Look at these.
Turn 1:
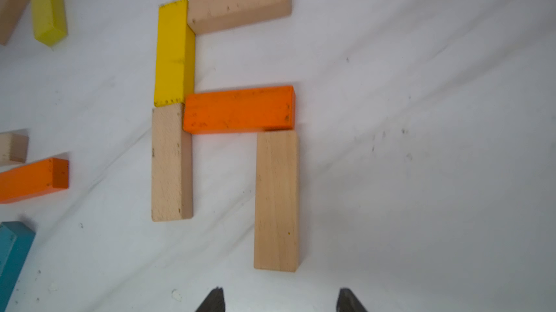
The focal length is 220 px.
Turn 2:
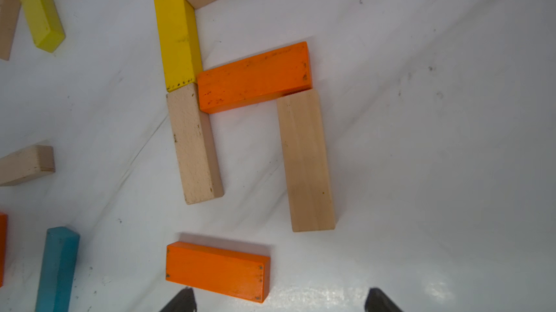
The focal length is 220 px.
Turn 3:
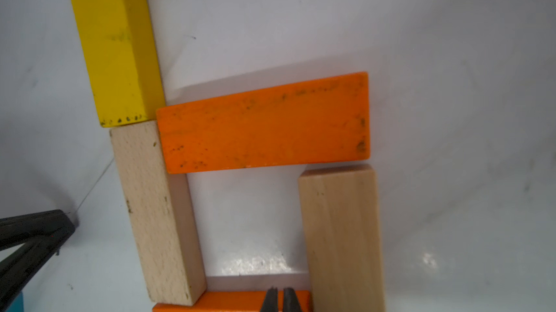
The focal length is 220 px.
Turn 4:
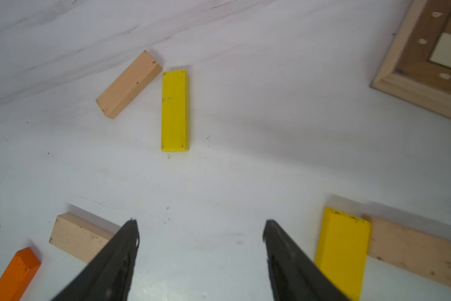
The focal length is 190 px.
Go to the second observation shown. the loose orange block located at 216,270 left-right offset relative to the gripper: 0.05 meters to the left
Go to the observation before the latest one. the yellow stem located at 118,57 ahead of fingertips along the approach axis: 0.05 meters
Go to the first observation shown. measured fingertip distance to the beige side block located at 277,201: 0.06 meters
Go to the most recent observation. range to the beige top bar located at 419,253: 0.14 meters
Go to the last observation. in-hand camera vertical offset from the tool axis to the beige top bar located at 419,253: 0.06 meters down
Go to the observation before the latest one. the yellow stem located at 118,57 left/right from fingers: 0.07 meters to the left
